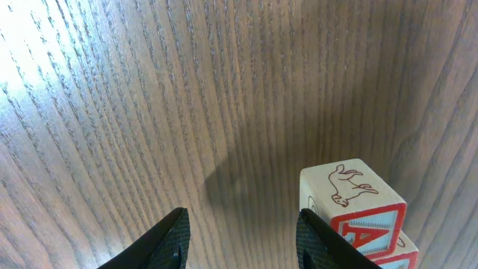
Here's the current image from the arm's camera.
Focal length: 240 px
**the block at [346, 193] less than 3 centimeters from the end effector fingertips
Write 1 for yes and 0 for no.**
0

